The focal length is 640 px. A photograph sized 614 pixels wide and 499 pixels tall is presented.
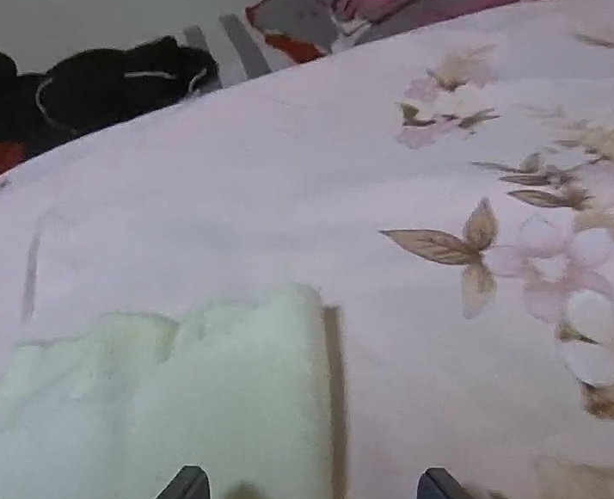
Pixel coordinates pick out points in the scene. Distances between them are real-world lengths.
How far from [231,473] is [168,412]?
0.126 ft

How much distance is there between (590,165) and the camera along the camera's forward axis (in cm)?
28.0

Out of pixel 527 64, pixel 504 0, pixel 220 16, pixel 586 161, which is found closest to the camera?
pixel 586 161

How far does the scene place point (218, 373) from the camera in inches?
8.56

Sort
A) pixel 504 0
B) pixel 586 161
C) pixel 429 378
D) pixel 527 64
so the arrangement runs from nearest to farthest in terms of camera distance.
1. pixel 429 378
2. pixel 586 161
3. pixel 527 64
4. pixel 504 0

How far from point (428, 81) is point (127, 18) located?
156.5cm

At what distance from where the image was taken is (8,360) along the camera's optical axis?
0.851ft

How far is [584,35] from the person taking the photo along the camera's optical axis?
39.7 cm

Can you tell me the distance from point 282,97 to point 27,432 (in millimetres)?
262

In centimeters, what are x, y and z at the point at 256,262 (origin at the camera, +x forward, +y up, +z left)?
(27.9, -0.6, 2.2)

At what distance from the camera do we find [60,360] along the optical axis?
24.4cm

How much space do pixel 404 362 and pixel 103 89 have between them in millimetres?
1041

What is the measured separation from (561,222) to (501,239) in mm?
28

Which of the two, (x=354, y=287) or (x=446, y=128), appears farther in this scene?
(x=446, y=128)

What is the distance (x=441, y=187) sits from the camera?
0.968ft

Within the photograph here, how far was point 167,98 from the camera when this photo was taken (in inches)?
45.82

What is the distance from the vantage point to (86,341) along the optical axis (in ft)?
0.827

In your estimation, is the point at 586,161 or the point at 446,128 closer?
the point at 586,161

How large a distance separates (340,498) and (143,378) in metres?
0.089

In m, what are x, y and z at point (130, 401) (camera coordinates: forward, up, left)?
(0.218, -0.053, 0.063)

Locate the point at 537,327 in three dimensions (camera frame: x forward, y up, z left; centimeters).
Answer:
(21.6, -2.6, -8.2)

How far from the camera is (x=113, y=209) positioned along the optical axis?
0.341m

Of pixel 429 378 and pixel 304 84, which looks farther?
pixel 304 84
